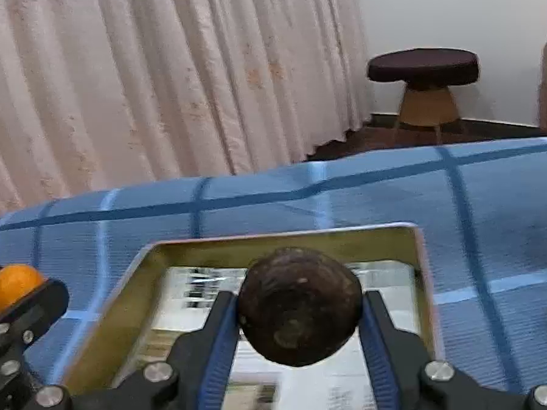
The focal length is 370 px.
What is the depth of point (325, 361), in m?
0.209
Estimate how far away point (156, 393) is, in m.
0.069
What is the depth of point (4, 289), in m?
0.128
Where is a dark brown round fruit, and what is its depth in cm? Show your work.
Location: (298, 306)
Endpoints: (242, 285), (354, 329)
Size in the image = √((354 − 242)² + (329 − 285)²) = 120 px
Physical size ≈ 3.8 cm
Distance from the camera = focal length × physical size ÷ size in the image = 370 × 3.8 ÷ 120 = 11.7 cm
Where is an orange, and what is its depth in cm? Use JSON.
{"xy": [14, 281], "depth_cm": 13.1}
